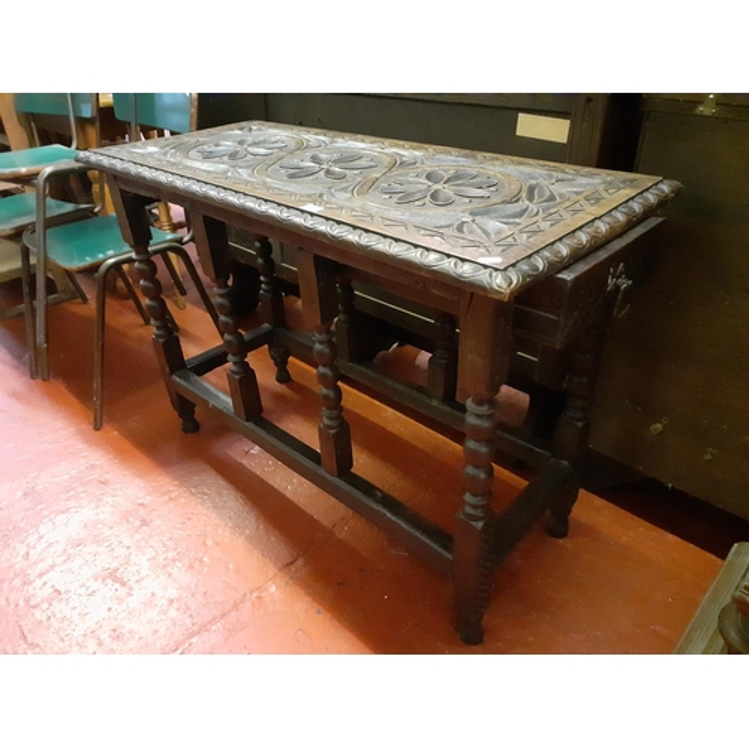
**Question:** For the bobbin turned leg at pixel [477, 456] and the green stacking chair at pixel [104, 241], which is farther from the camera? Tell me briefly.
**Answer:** My answer is the green stacking chair.

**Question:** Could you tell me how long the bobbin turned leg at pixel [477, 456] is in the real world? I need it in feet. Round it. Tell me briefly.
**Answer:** Around 2 feet, longest side.

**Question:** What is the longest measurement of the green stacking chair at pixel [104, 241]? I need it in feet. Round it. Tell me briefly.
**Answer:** It comes to about 3 feet.

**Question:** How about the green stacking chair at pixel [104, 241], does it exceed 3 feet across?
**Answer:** no

